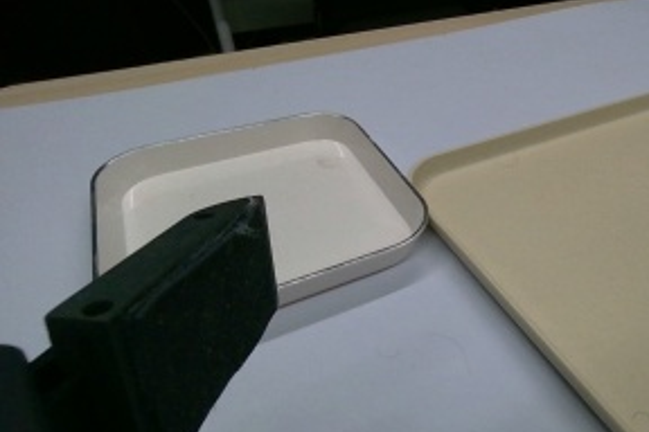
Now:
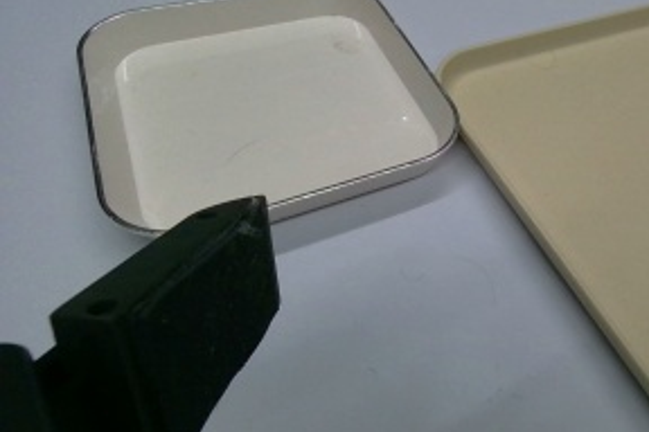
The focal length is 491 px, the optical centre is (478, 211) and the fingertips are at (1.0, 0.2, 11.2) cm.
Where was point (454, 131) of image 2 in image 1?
[423, 220]
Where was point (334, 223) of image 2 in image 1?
[315, 311]
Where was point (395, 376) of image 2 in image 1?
out of view
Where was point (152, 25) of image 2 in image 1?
[158, 159]
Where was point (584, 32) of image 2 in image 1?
[542, 134]
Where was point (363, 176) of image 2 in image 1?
[341, 264]
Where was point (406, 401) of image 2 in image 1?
out of view
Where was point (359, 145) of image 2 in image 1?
[339, 241]
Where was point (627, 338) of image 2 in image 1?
[600, 394]
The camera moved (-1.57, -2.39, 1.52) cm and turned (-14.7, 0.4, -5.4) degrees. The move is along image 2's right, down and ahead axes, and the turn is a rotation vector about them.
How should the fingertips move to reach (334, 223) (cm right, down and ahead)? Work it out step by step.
In image 1: (315, 311)
Lens distortion: small
With the camera's turn undone = (315, 311) rotated by (14.7, -0.4, 5.4) degrees = (311, 168)
Shift in y = 168 - 223 = -55 px
Pixels from centre = 168 - 211 = -43 px
Depth = (focal length · move down - pixels from centre · move ahead) / shift = (491 · (-2.39) - (-43) · 1.52) / (-55) = (-1173.49 - (-65.36)) / (-55) = -1108.13 / (-55) = 20.1 cm
Right of the camera = (x - centre x) · depth / focal length = (334 - 478) · 20.1 / 491 = -5.9 cm
Down from the camera = (y - centre y) · depth / focal length = (223 - 211) · 20.1 / 491 = 0.5 cm
Offset = (right, down, depth) - fingertips = (-5.9, 0.5, 20.1) - (1.0, 0.2, 11.2) = (-6.9, 0.3, 8.9) cm
Is that point where the fingertips would close? no
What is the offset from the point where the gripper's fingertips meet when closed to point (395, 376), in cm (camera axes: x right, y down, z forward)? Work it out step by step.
In image 1: out of view, so can't triangulate
Depth ≈ 17.5 cm
Right of the camera = (x - centre x) · depth / focal length = (395 - 478) · 17.5 / 491 = -3.0 cm
Down from the camera = (y - centre y) · depth / focal length = (376 - 211) · 17.5 / 491 = 5.9 cm
Offset = (right, down, depth) - fingertips = (-3.0, 5.9, 17.5) - (1.0, 0.2, 11.2) = (-4.0, 5.7, 6.3) cm
Is that point where the fingertips would close? no
